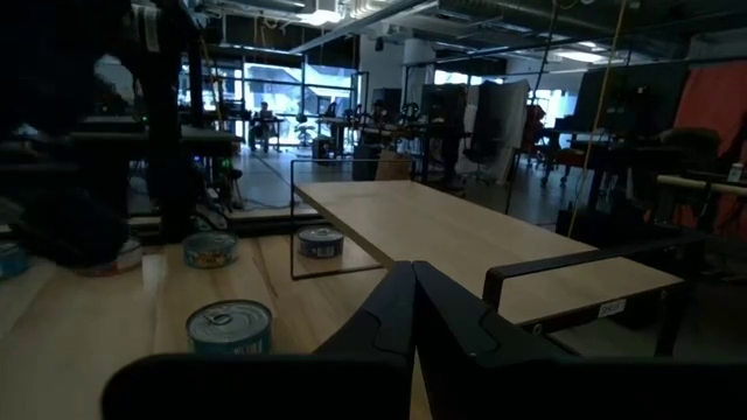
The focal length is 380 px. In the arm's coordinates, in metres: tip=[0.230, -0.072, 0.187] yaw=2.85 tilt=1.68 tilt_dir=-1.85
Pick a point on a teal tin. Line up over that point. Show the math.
Teal tin: pixel (229, 324)
Going straight down, the gripper lands: below the image
Gap right in the image ~ -0.152 m
Gap up in the image ~ 0.243 m
Image right, in the arm's axes = (cos(yaw), sin(yaw)) = (cos(2.85), sin(2.85)) = (-0.958, 0.287)
Image up, in the arm's axes = (-sin(yaw), cos(yaw)) = (-0.287, -0.958)
Move = gap right * image right + gap up * image up = -0.152 * (-0.958, 0.287) + 0.243 * (-0.287, -0.958) = (0.076, -0.276) m
Target = tip + move = (0.230, -0.072) + (0.076, -0.276) = (0.306, -0.348) m
Distance to move = sqrt(0.076**2 + (-0.276)**2) = 0.286 m
Lined up before the move (within 0.02 m)? 0.286 >= 0.02, so no
